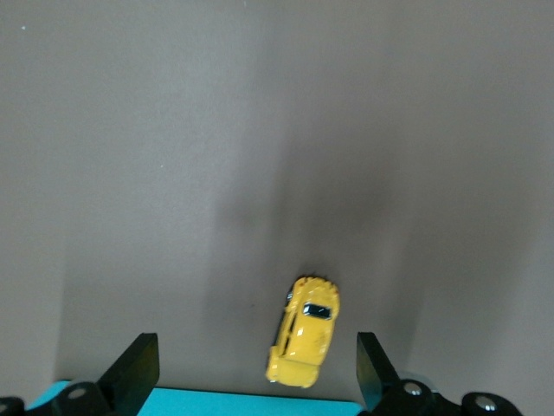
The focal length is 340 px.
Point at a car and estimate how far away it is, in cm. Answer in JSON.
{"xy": [305, 331], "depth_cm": 26.4}
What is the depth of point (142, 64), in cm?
24.4
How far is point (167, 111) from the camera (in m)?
0.251
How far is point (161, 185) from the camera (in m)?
0.261
